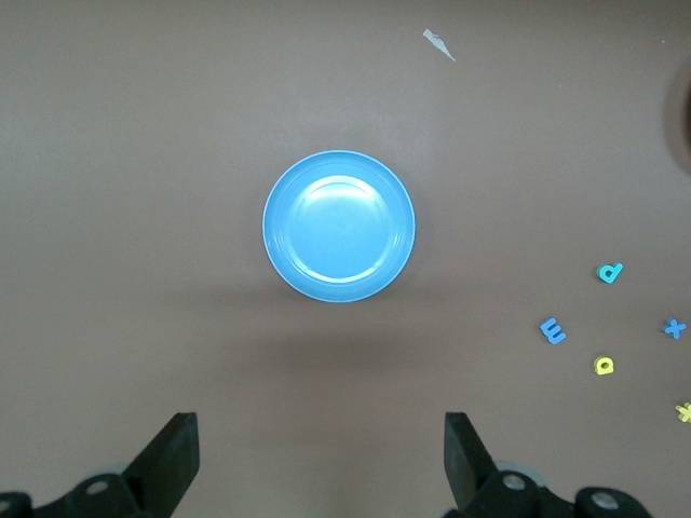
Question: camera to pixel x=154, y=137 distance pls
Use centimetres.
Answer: approx. 54.3 centimetres

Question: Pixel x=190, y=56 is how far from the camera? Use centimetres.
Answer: approx. 53.0 centimetres

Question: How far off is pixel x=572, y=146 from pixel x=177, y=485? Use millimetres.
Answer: approx. 601 millimetres

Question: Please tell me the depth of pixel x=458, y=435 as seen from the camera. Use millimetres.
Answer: approx. 134 millimetres

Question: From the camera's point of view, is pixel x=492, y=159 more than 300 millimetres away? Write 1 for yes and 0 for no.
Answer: 1

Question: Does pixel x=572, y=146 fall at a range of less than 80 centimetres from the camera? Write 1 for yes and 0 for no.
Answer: 1

